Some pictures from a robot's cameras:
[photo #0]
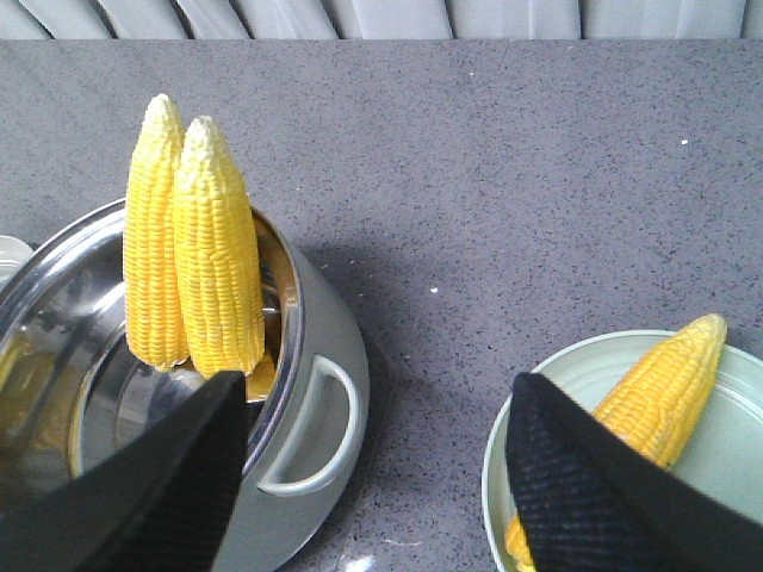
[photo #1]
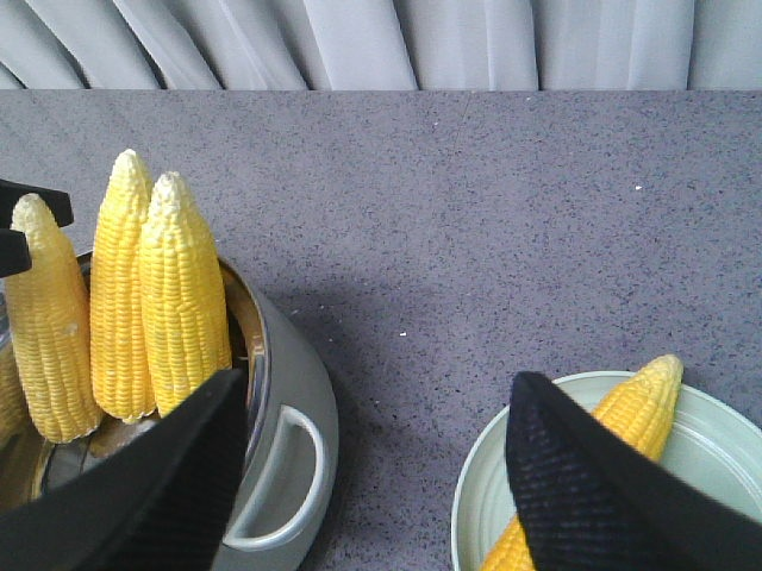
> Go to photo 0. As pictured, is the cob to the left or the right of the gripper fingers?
right
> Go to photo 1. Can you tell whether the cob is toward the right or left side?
left
